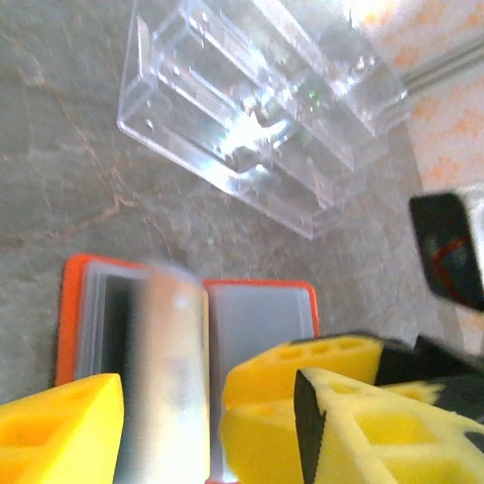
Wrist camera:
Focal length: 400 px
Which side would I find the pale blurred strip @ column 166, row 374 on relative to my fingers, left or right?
left
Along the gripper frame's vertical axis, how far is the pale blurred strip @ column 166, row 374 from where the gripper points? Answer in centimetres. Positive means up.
-5.4
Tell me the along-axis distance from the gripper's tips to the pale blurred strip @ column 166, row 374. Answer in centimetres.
6.0
